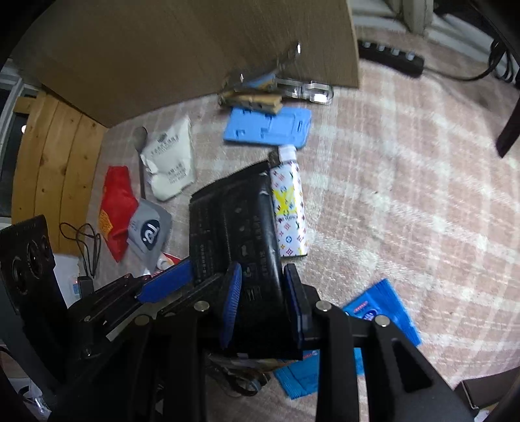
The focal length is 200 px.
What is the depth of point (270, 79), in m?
0.145
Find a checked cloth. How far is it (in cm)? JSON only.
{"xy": [406, 182], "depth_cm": 10.6}
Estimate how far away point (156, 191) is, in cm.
20.3
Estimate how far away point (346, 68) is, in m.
0.119
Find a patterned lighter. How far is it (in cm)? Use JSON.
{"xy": [289, 208], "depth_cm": 13.6}
